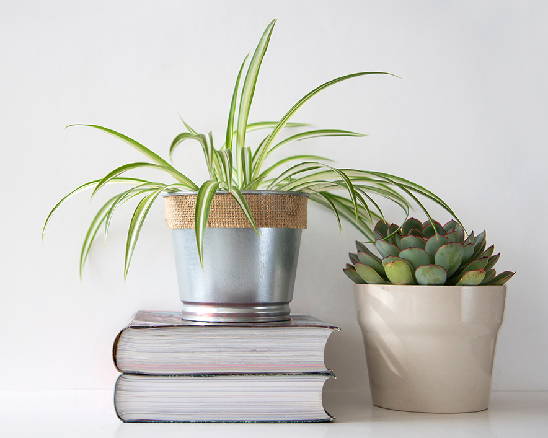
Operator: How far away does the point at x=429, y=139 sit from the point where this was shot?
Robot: 77.5 centimeters
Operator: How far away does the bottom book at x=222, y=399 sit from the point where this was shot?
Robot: 60.2 centimeters
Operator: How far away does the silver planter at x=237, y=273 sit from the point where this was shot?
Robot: 63.0 centimeters
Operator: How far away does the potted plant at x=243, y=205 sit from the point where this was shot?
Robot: 59.5 centimeters
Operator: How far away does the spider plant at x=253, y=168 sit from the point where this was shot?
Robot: 69.3 centimeters
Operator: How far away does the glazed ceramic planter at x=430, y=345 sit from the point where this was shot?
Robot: 63.0 centimeters
